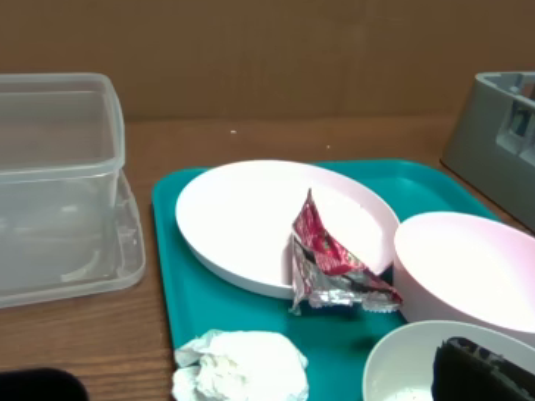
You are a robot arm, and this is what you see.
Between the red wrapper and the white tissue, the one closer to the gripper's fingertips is the white tissue.
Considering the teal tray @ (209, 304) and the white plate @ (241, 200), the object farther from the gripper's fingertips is the white plate.
